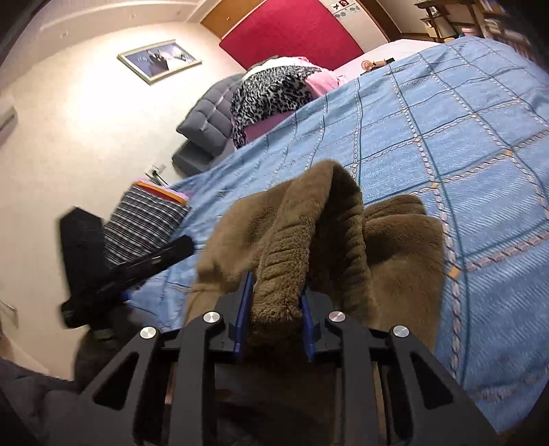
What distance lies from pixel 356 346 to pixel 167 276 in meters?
0.665

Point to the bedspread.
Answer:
[446, 137]

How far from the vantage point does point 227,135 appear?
1711 millimetres

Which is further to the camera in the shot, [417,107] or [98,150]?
[98,150]

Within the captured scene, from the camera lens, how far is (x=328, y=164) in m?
0.170

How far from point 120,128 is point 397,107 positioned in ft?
5.750

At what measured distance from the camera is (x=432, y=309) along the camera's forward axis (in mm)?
124

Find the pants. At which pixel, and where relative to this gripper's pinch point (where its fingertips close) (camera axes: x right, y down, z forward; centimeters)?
(308,220), offset (2.4, -4.0, 1.1)

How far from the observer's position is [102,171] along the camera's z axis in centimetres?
105.3

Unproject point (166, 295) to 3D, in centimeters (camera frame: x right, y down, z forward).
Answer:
(-30.2, 20.1, 52.5)

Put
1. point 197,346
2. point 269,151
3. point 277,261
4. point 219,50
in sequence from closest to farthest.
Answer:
point 197,346
point 277,261
point 269,151
point 219,50

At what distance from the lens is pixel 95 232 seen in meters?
0.187

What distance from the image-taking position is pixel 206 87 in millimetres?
2055

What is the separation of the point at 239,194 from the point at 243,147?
0.361 meters

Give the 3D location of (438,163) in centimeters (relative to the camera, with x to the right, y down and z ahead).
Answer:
(23.6, -8.8, 22.0)

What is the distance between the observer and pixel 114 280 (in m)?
0.129

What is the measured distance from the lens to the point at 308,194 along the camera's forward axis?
6.14 inches

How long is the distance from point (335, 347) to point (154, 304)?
637 mm

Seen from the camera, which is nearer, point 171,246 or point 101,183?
point 171,246
